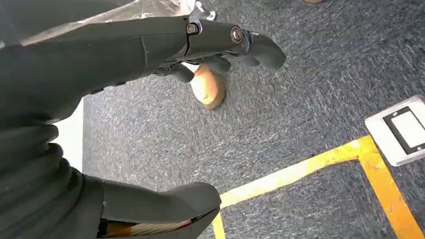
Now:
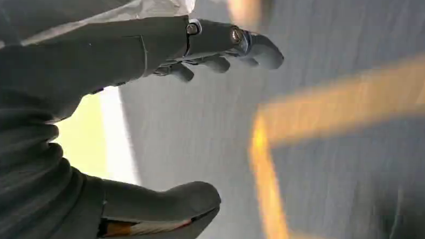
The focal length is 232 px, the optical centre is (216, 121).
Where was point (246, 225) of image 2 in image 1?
out of view
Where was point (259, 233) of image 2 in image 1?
out of view
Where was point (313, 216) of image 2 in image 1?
out of view
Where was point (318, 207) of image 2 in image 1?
out of view
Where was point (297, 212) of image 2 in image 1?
out of view
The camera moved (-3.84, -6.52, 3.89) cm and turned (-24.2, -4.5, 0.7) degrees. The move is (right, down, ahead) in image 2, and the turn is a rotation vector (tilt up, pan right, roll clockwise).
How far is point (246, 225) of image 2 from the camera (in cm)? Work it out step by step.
Match in image 1: out of view, so can't triangulate
Depth ~ 68.8 cm
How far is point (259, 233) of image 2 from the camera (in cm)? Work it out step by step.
Match in image 1: out of view, so can't triangulate
Depth ~ 65.8 cm
